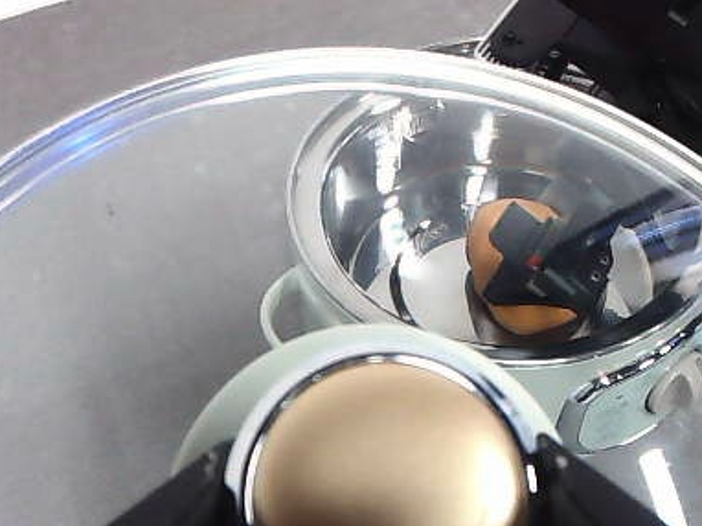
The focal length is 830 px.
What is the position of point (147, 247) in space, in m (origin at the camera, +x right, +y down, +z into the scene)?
(-0.148, -0.011, 0.616)

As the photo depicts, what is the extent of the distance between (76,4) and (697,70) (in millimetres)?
661

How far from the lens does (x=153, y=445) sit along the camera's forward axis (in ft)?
1.698

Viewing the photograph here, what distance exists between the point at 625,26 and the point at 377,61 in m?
0.176

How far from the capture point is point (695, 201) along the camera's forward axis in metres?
0.191

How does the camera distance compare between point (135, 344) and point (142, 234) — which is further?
point (142, 234)

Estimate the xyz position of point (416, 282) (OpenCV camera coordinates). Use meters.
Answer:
(0.033, 0.010, 0.423)

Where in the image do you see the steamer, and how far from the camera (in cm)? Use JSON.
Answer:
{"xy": [335, 186], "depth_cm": 43.5}

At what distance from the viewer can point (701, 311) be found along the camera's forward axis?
397 millimetres

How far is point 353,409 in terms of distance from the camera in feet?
0.360

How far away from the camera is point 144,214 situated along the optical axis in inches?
25.05

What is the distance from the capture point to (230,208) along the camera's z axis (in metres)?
0.630

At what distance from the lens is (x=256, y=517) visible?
0.107 metres

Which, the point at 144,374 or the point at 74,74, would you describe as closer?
the point at 144,374

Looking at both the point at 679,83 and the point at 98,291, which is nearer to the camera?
the point at 679,83

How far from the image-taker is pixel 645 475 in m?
0.475

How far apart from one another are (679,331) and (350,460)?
329mm

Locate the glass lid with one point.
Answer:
(57, 311)

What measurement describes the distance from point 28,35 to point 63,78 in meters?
0.080
